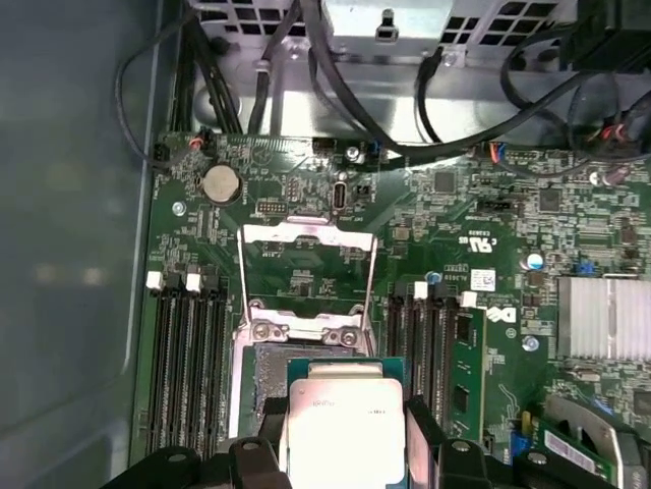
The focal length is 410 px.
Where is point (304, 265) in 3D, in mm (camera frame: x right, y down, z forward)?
(-10, 9, 221)

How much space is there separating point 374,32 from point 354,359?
0.399 feet

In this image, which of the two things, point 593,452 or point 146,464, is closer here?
point 146,464

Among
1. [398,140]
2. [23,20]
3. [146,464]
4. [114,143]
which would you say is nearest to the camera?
[146,464]

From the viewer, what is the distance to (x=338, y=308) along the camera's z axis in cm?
21.8

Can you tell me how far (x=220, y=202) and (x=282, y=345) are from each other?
0.08m

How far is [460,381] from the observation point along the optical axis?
0.20 metres

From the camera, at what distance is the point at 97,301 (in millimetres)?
183

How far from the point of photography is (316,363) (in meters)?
0.15

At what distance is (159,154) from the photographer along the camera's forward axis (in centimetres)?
22.1

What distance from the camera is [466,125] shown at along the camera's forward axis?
9.41 inches

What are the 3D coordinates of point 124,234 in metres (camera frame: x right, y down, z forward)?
(-0.101, -0.007, 0.204)

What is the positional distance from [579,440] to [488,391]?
5.2 cm

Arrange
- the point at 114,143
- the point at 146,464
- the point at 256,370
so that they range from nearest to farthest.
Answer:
the point at 146,464 < the point at 114,143 < the point at 256,370

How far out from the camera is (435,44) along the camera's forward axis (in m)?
0.15

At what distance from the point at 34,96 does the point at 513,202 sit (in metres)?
0.22

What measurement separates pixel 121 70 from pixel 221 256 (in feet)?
0.33

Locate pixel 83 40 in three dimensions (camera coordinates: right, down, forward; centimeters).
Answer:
(-9.7, -8.5, 16.2)

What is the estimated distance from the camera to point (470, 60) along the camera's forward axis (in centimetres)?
24.3

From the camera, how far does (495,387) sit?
214 mm

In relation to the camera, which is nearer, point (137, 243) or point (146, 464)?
point (146, 464)

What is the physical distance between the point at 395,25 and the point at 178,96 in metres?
0.15
